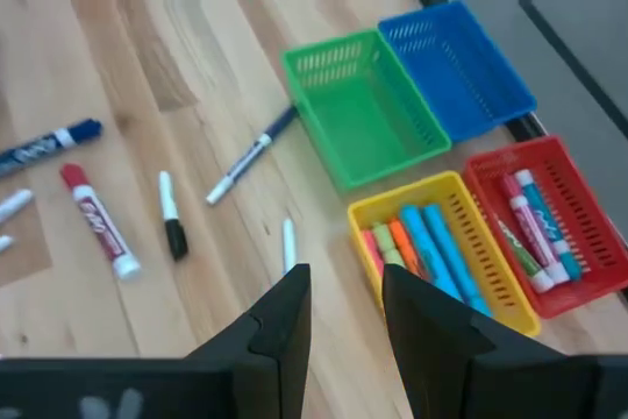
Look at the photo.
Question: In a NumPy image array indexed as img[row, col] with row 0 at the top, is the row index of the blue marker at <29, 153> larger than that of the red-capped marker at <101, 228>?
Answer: No

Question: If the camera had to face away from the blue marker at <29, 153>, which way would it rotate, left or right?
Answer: Right

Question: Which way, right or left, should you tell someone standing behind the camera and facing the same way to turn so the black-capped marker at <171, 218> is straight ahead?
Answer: Left

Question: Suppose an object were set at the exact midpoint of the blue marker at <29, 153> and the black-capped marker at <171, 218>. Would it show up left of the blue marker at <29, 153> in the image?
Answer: No

